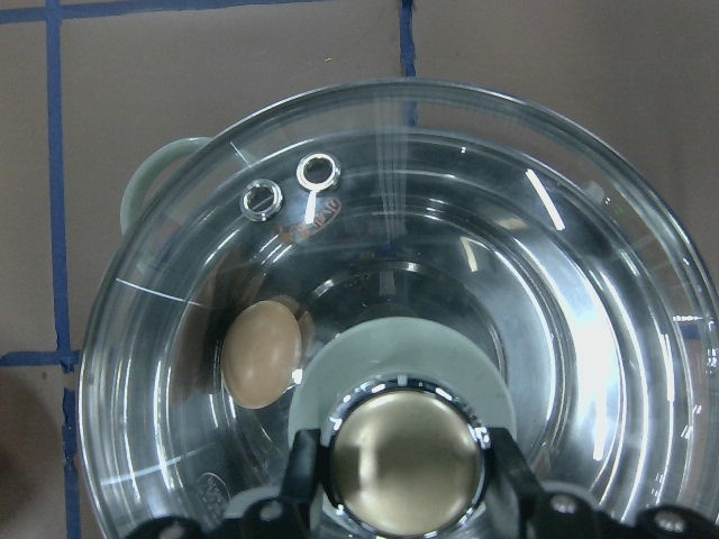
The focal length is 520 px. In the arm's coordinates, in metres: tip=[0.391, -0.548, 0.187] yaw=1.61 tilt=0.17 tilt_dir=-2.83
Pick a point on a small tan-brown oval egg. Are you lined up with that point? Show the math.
Small tan-brown oval egg: at (263, 341)
Where the gripper would land: (401, 461)
Error right in the picture ≈ -0.068 m
Error up in the picture ≈ 0.030 m
Picture right, in the arm's axes = (cos(yaw), sin(yaw)) = (cos(1.61), sin(1.61)) = (-0.039, 0.999)
Picture up, in the arm's axes = (-sin(yaw), cos(yaw)) = (-0.999, -0.039)
Move = error right · picture right + error up · picture up = -0.068 · (-0.039, 0.999) + 0.030 · (-0.999, -0.039) = (-0.027, -0.069) m
Target = tip + move = (0.391, -0.548) + (-0.027, -0.069) = (0.364, -0.617) m
Distance to move = √((-0.027)² + (-0.069)²) = 0.074 m
Lined up (within 0.02 m)? 0.074 ≥ 0.02, so no
